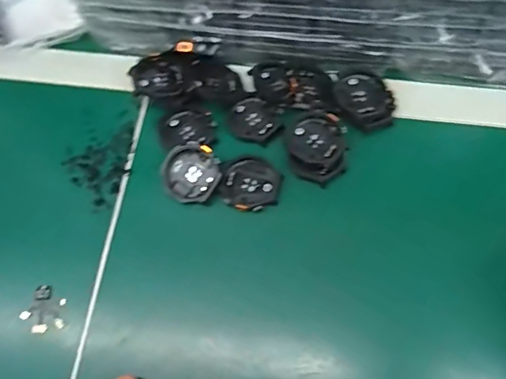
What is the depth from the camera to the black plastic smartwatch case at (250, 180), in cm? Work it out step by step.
Edges: (219, 183), (282, 183)
Actual size across the view: about 5.3 cm
Size in the image = 282 - 219 = 63 px
Focal length: about 460 px
Distance = focal length * actual size / size in the image = 460 * 5.3 / 63 = 38.7 cm
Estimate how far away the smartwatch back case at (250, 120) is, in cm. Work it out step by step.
Edges: (226, 120), (281, 120)
Actual size across the view: about 5.0 cm
Size in the image = 281 - 226 = 55 px
Distance = focal length * actual size / size in the image = 460 * 5.0 / 55 = 41.8 cm
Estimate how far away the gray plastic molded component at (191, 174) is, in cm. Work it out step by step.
Edges: (161, 174), (222, 174)
Actual size across the view: about 5.1 cm
Size in the image = 222 - 161 = 61 px
Distance = focal length * actual size / size in the image = 460 * 5.1 / 61 = 38.5 cm
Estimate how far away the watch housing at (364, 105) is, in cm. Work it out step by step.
Edges: (334, 100), (395, 100)
Actual size across the view: about 5.5 cm
Size in the image = 395 - 334 = 61 px
Distance = focal length * actual size / size in the image = 460 * 5.5 / 61 = 41.5 cm
